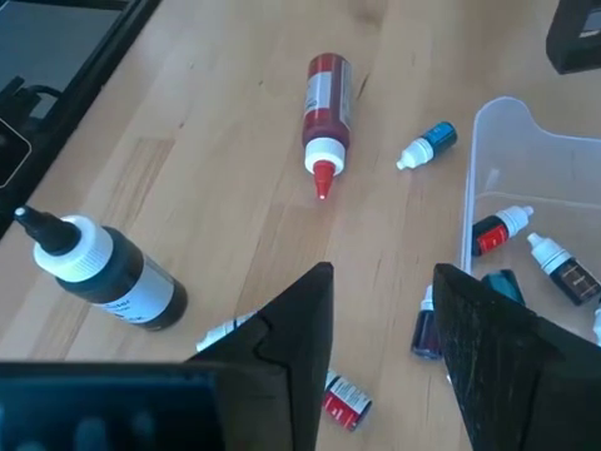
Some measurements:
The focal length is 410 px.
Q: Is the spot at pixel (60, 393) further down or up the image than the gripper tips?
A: The spot at pixel (60, 393) is further down in the image.
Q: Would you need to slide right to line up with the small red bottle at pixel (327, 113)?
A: No
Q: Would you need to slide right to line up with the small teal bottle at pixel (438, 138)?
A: Yes
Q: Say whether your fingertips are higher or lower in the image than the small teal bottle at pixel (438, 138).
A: In the image, the fingertips appear lower than the small teal bottle at pixel (438, 138).
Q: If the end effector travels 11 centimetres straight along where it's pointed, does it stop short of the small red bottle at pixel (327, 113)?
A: Yes
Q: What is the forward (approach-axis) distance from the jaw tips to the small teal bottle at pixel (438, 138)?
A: Still 197 millimetres.
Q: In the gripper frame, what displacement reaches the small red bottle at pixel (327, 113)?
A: Move the gripper 23 millimetres left, 29 millimetres up and 198 millimetres forward.
